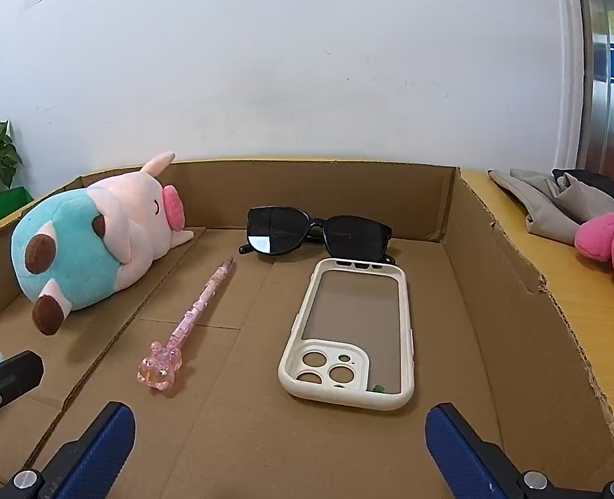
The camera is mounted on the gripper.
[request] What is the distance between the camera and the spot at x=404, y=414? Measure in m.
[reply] 0.166 m
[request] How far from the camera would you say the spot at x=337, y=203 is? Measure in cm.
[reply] 35.5 cm
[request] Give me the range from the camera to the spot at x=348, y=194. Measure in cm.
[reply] 34.9 cm
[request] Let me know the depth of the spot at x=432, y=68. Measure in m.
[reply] 0.684 m
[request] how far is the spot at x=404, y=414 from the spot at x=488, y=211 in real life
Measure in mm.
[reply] 151 mm
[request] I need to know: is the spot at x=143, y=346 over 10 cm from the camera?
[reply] yes
